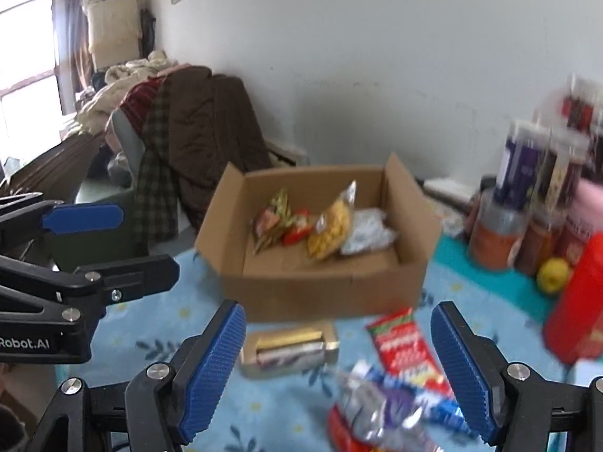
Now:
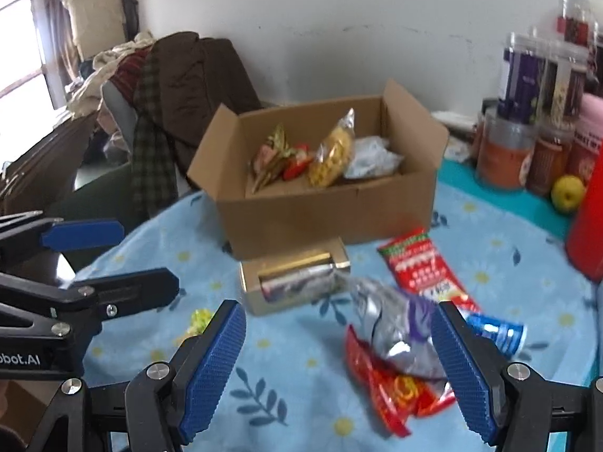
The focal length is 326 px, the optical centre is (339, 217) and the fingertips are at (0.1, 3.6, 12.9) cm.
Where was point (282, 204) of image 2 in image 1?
[281, 282]
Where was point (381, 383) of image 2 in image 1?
out of view
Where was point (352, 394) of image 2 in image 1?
out of view
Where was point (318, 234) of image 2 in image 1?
[312, 310]
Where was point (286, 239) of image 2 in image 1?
[283, 311]
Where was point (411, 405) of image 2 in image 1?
out of view
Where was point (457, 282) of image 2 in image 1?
[435, 364]
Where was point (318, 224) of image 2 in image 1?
[312, 300]
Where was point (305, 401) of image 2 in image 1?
out of view
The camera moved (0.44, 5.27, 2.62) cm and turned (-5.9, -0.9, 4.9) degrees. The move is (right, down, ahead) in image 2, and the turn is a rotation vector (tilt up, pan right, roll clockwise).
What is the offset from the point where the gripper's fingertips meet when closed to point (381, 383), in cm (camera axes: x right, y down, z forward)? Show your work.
Same point in image 1: out of view, so can't triangulate
Estimated depth ≈ 20.6 cm
Right of the camera ≈ 2.9 cm
Down from the camera ≈ 11.6 cm
Offset = (right, down, depth) − fingertips = (2.9, 11.6, 20.6) − (0.1, 3.6, 12.9) = (2.8, 8.0, 7.7) cm
Between the fingers? no
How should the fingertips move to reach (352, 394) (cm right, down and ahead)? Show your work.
Same point in image 1: out of view, so can't triangulate
Estimated depth ≈ 23.3 cm
Right of the camera ≈ 1.0 cm
Down from the camera ≈ 14.1 cm
Offset = (right, down, depth) − fingertips = (1.0, 14.1, 23.3) − (0.1, 3.6, 12.9) = (0.9, 10.5, 10.4) cm
Between the fingers? no
